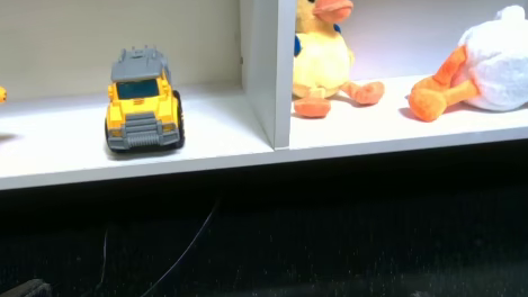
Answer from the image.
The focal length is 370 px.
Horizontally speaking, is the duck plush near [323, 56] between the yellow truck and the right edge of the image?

yes

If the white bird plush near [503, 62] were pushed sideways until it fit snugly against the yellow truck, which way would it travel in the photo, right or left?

left

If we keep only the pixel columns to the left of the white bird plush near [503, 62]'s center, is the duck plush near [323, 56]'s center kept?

yes

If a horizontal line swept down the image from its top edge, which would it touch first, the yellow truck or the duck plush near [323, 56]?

the duck plush

